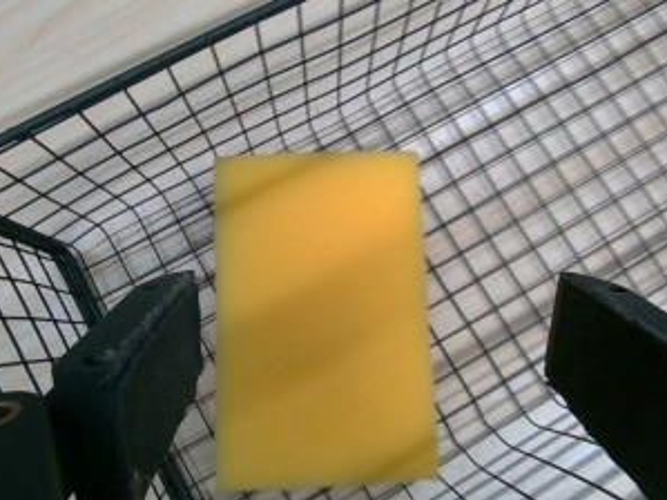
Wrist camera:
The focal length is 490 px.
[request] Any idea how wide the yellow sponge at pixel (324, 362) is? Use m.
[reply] 0.06 m
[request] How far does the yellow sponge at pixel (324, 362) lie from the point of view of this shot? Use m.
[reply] 0.15 m
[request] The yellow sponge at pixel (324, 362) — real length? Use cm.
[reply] 10 cm
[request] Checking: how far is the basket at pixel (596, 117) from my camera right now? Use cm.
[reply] 20 cm
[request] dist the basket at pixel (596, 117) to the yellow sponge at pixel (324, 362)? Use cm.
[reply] 16 cm
